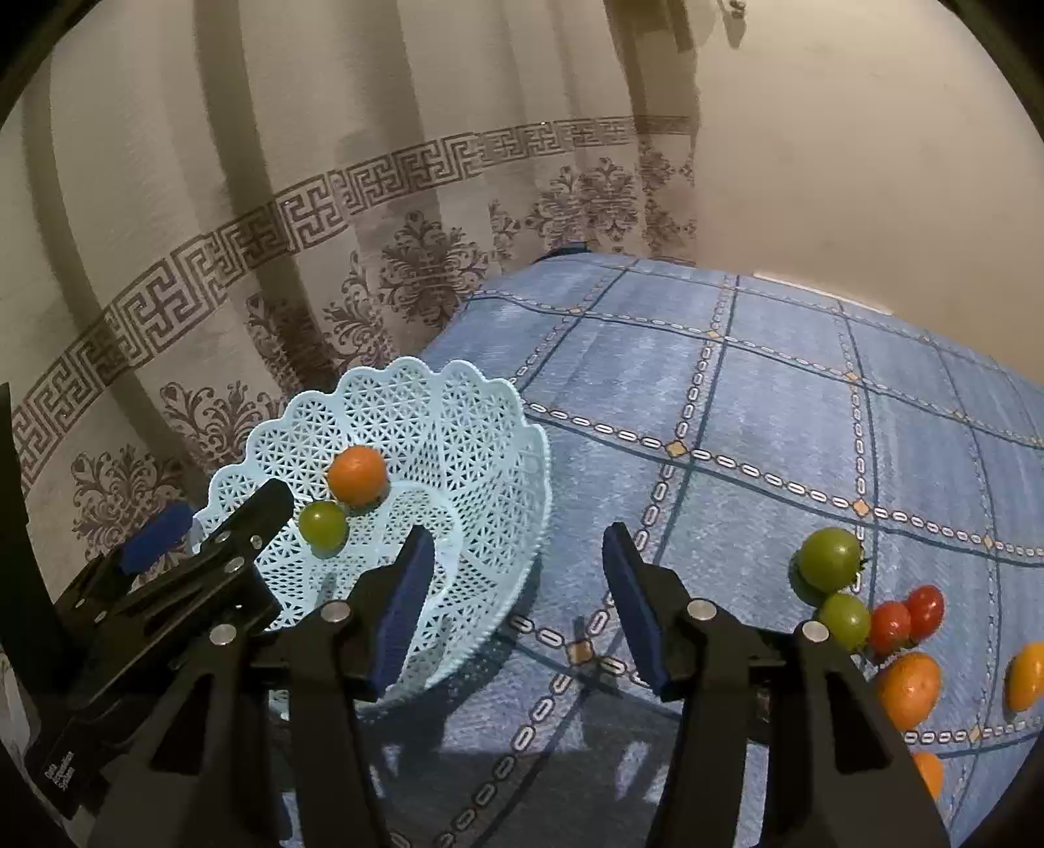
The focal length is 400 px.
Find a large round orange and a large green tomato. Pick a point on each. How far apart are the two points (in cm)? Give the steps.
Large round orange: pixel (357, 478), depth ≈ 22.2 cm
Large green tomato: pixel (828, 558), depth ≈ 13.8 cm
Offset in the image plane ≈ 23.9 cm
Depth offset = 22.2 − 13.8 = 8.4 cm
Distance = √(offset in the image plane² + depth offset²) = √(23.9² + 8.4²) = 25.3 cm
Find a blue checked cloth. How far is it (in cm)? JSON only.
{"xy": [730, 416], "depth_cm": 23.6}
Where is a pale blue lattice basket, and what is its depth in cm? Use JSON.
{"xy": [469, 466], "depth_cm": 23.5}
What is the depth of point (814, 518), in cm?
17.7
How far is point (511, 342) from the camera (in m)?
0.336
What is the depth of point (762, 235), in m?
0.791
